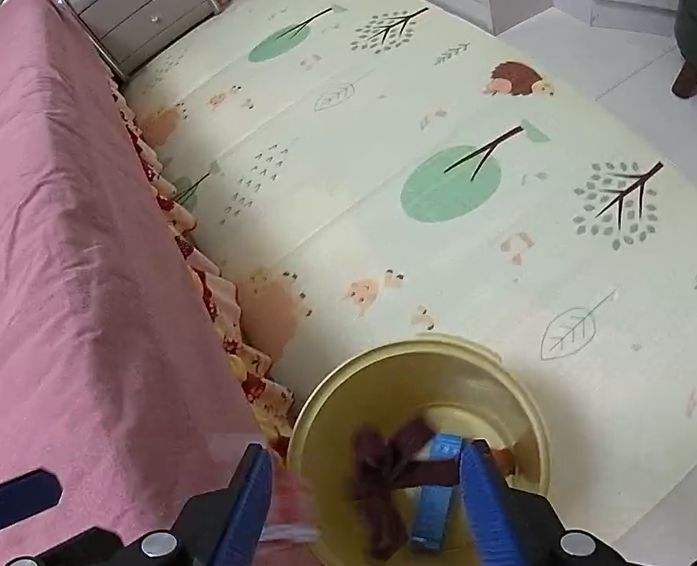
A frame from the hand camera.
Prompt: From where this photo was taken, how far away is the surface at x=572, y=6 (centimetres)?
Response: about 100.0 cm

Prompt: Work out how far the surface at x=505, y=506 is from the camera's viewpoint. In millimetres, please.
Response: about 86 mm

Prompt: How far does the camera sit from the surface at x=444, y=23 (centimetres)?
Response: about 111.1 cm

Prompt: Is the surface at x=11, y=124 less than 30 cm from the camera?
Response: no

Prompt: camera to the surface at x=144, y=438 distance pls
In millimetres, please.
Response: about 318 mm

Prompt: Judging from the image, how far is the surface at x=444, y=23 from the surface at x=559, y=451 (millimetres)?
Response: about 1053 mm

